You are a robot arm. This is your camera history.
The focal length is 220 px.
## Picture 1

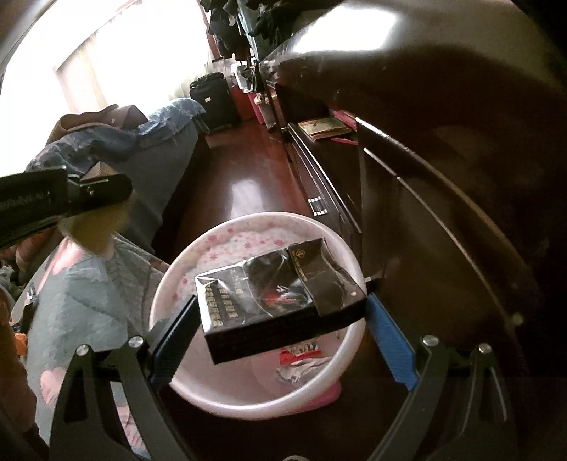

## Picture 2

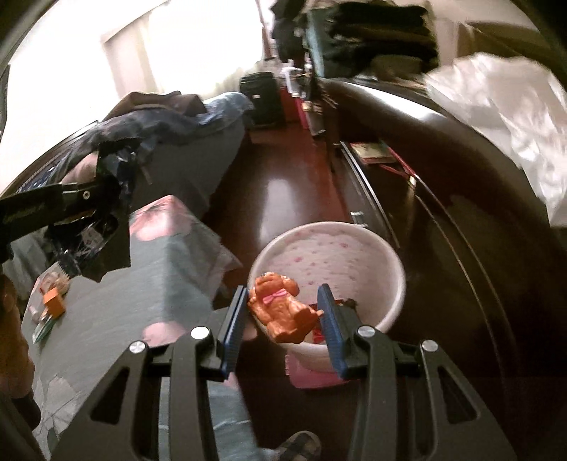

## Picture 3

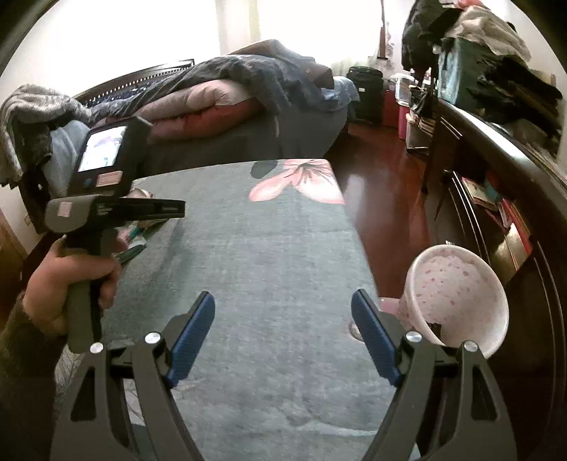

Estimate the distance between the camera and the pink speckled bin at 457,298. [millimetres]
Roughly 345mm
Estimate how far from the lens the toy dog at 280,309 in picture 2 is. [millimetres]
Roughly 103mm
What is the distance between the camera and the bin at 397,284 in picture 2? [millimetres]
Roughly 253mm
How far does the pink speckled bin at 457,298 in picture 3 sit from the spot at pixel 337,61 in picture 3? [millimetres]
Roughly 2972mm
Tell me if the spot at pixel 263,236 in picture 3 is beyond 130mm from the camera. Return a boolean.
True
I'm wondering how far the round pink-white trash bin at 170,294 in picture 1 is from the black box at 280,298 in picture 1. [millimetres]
Roughly 181mm
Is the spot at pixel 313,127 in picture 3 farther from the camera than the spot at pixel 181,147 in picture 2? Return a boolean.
True
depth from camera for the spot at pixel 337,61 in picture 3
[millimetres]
Roughly 2096mm
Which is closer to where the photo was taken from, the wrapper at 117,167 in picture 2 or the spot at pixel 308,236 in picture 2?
The wrapper at 117,167 in picture 2
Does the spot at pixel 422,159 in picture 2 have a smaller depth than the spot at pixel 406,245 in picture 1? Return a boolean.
False
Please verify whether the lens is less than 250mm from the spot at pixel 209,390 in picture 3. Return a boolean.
True
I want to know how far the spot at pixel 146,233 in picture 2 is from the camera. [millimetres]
Roughly 310mm
